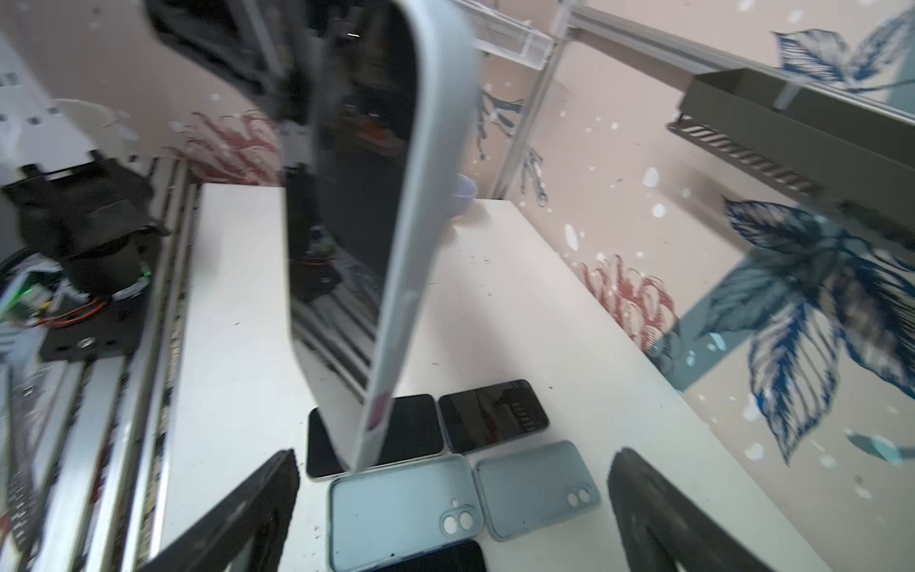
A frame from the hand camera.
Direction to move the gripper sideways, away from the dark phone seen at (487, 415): left.
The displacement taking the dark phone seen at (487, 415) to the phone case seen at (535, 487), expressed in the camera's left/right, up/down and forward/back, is 52 mm right, 62 mm down and 42 mm back.
